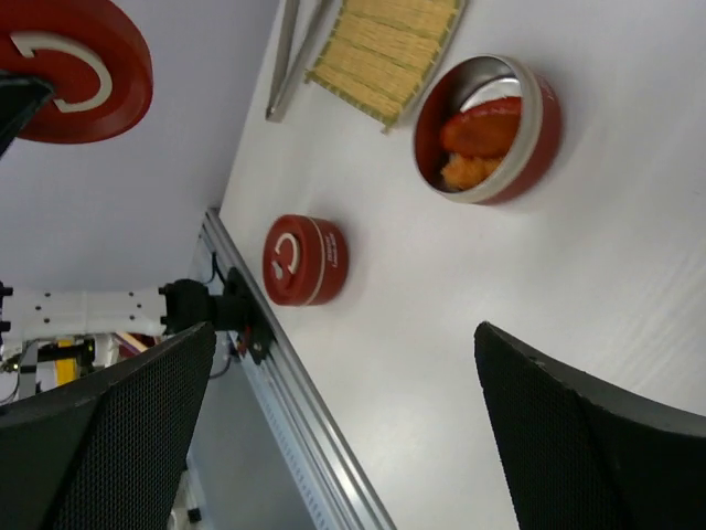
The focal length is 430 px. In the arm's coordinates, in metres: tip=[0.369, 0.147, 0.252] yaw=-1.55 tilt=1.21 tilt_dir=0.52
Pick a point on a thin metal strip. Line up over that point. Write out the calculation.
Thin metal strip: at (359, 507)
Going straight down, the gripper lands at: (610, 319)
Error right in the image ~ -0.286 m
Error up in the image ~ -0.228 m
Image right, in the arm's axes = (cos(yaw), sin(yaw)) = (cos(-1.55), sin(-1.55)) = (0.021, -1.000)
Image up, in the arm's axes = (-sin(yaw), cos(yaw)) = (1.000, 0.021)
Move = error right * image right + error up * image up = -0.286 * (0.021, -1.000) + (-0.228) * (1.000, 0.021) = (-0.234, 0.281) m
New position = tip + move = (0.369, 0.147) + (-0.234, 0.281) = (0.135, 0.428) m
Distance to move = sqrt((-0.234)**2 + 0.281**2) = 0.366 m
Lined up to begin with (within 0.02 m)? 0.366 >= 0.02, so no
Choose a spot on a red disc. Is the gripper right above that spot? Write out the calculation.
Red disc: at (82, 44)
Going straight down, the gripper lands at: (610, 319)
Error right in the image ~ -0.142 m
Error up in the image ~ 0.146 m
Image right, in the arm's axes = (cos(yaw), sin(yaw)) = (cos(-1.55), sin(-1.55)) = (0.021, -1.000)
Image up, in the arm's axes = (-sin(yaw), cos(yaw)) = (1.000, 0.021)
Move = error right * image right + error up * image up = -0.142 * (0.021, -1.000) + 0.146 * (1.000, 0.021) = (0.143, 0.145) m
New position = tip + move = (0.369, 0.147) + (0.143, 0.145) = (0.512, 0.292) m
Distance to move = sqrt(0.143**2 + 0.145**2) = 0.204 m
Lined up (within 0.02 m)? 0.204 >= 0.02, so no
